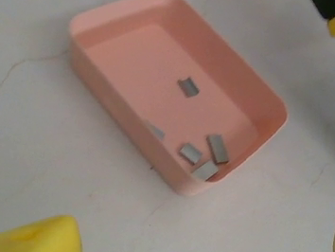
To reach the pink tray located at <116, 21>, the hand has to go left.
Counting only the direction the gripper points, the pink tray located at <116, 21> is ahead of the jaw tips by 10.8 inches.
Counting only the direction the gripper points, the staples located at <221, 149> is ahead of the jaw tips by 8.3 inches.
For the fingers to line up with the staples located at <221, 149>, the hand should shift 0.6 inches right.
